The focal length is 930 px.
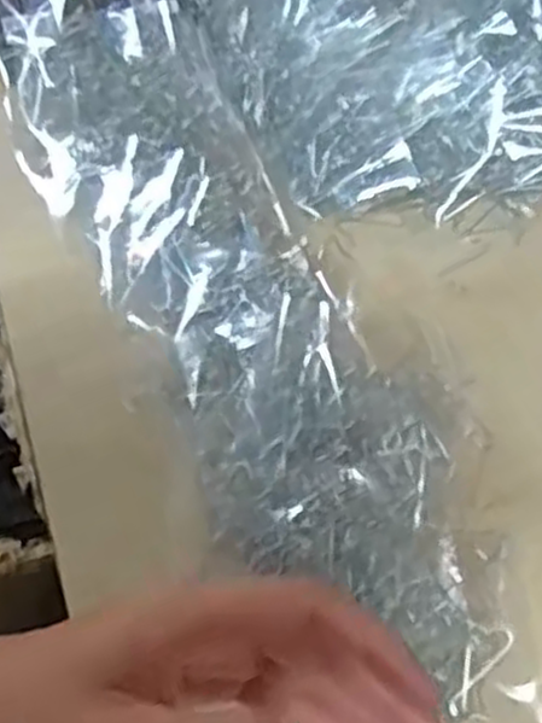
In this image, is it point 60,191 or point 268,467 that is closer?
point 268,467

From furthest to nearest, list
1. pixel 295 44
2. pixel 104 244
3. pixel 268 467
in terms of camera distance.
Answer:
pixel 295 44
pixel 104 244
pixel 268 467

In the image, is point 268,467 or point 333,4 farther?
point 333,4

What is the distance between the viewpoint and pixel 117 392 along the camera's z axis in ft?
1.271

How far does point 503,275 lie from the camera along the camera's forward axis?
447 millimetres

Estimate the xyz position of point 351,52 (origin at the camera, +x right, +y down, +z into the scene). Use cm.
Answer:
(4.1, -15.5, 45.6)

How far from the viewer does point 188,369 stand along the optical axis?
38.5 centimetres

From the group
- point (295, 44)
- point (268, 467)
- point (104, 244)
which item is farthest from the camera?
point (295, 44)

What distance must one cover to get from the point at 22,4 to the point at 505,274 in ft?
0.897

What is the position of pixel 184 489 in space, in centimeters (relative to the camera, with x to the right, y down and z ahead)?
(-3.4, 4.9, 36.1)

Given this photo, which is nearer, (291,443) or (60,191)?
(291,443)

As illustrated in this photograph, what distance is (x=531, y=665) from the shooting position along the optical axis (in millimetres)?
351

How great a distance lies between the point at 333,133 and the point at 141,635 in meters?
0.271

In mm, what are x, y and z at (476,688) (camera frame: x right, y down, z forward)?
(72, 115, 345)

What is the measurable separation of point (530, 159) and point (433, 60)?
68 mm

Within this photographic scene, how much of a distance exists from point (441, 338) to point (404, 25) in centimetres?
16.8

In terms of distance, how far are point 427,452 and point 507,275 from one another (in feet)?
0.374

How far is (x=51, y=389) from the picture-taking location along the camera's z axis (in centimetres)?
38.9

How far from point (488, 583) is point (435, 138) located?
0.687 feet

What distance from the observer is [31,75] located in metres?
0.442

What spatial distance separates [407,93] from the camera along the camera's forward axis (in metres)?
0.451

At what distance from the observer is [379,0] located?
0.471m

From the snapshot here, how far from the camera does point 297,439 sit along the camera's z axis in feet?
1.201
